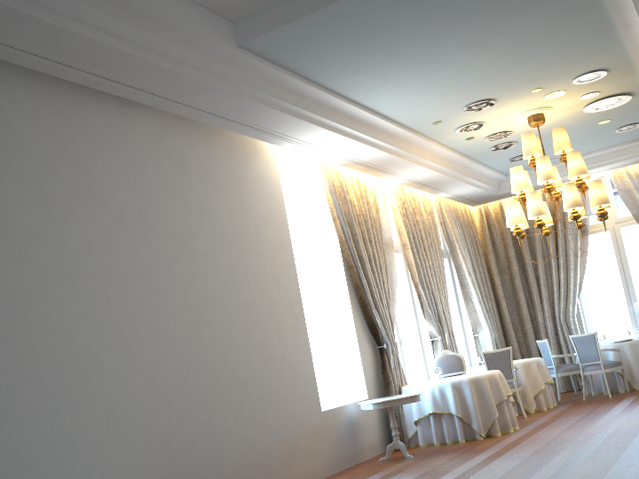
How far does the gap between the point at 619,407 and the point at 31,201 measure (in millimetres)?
8898

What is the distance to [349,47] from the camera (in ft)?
25.8

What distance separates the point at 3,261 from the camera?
5.85 meters

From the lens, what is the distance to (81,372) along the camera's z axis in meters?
6.28

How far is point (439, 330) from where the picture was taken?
13.5 meters

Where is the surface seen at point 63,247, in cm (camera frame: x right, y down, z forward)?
(-213, 6, 644)

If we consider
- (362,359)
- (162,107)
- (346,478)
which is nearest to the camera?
(162,107)

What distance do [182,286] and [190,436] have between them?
1475 millimetres

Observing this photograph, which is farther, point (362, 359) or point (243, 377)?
point (362, 359)

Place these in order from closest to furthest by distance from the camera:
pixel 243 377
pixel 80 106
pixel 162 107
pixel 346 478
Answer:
pixel 80 106 → pixel 162 107 → pixel 243 377 → pixel 346 478

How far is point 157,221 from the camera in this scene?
25.1 feet

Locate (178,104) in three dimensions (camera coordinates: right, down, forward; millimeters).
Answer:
(-1384, -1329, 7722)

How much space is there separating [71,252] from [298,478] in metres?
3.90

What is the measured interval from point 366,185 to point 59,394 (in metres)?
7.22

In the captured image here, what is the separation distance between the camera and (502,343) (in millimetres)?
16118

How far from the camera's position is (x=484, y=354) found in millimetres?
12400

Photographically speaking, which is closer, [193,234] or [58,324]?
[58,324]

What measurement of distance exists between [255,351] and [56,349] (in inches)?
113

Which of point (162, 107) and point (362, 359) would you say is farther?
point (362, 359)

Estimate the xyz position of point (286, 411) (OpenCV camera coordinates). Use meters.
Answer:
(-0.38, 1.95, 8.88)

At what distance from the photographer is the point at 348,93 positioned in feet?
30.1

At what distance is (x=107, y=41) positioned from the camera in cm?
617

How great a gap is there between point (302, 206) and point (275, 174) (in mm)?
1551
